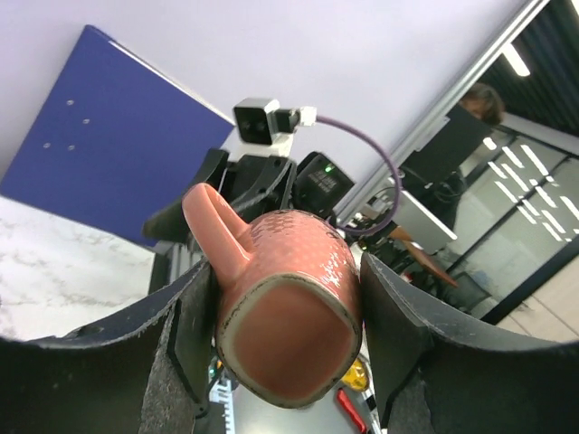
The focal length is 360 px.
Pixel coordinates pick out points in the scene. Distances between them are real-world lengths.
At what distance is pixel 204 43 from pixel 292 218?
1.954 ft

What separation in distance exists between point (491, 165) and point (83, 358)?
5103 millimetres

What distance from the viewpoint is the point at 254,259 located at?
126mm

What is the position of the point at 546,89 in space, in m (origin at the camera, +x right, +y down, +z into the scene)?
(2.509, -1.279, 3.490)

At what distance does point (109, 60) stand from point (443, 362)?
25.36 inches

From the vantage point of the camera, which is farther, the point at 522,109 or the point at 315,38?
the point at 522,109

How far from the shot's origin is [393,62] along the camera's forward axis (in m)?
0.741

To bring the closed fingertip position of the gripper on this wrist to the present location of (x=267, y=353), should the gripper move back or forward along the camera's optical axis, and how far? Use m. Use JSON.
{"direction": "back", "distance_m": 0.031}

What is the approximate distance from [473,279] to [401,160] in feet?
12.026

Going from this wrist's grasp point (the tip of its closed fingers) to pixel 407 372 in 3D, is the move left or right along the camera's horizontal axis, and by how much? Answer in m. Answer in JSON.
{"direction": "right", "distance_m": 0.027}

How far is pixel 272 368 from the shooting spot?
0.119m

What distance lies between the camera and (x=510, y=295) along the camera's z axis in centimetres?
349.8

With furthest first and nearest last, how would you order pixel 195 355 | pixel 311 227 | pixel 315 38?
pixel 315 38 → pixel 311 227 → pixel 195 355

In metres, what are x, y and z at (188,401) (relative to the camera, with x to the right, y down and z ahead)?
(-0.029, 0.049, 0.095)

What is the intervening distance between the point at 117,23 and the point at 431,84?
63.6 cm

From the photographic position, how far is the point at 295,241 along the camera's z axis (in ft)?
0.438

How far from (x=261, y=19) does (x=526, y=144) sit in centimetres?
463.7

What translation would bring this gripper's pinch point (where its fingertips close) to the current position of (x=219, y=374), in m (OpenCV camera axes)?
(-0.124, 0.243, 0.442)

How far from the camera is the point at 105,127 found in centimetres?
59.8

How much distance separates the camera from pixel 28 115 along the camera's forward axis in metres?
0.622

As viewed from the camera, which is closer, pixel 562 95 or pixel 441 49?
pixel 441 49

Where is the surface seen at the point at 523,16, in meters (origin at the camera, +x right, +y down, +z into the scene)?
(0.475, -0.419, 0.729)

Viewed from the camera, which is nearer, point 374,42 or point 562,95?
point 374,42

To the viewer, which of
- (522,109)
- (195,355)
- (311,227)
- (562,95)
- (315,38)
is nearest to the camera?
(195,355)

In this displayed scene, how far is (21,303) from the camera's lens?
0.471m

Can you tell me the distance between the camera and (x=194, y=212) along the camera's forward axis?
13.6 centimetres

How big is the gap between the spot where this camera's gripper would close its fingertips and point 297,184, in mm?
252
